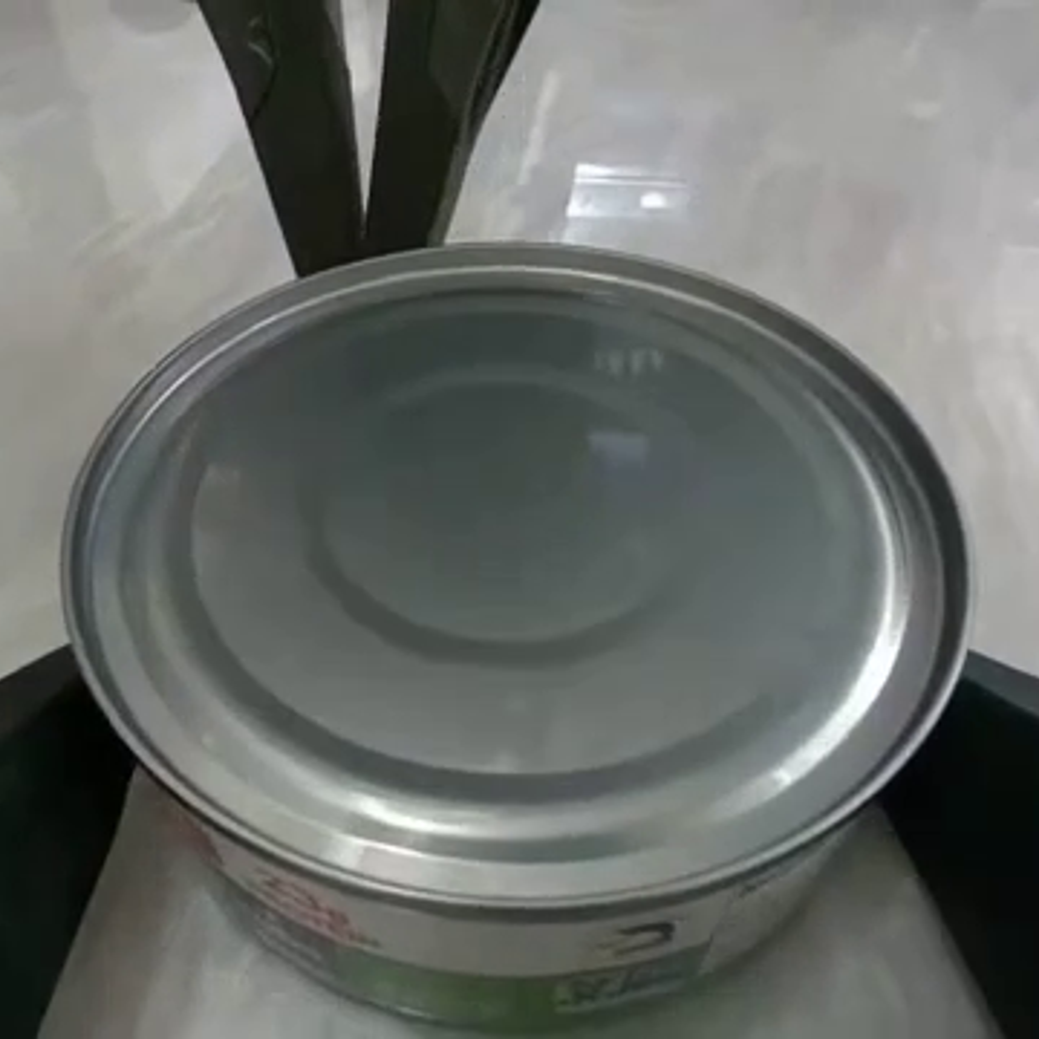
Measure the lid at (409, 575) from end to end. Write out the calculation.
Actual size ~ 8.4 cm
Endpoints: (67, 575), (965, 575)
Size in the image = 965 - 67 = 898 px
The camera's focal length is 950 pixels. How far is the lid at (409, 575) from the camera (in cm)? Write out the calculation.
Distance = focal length * actual size / size in the image = 950 * 8.4 / 898 = 8.9 cm
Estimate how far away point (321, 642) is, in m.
0.09
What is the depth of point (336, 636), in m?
0.09
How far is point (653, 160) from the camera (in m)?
0.23
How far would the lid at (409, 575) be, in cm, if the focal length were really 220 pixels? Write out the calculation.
Distance = focal length * actual size / size in the image = 220 * 8.4 / 898 = 2.1 cm
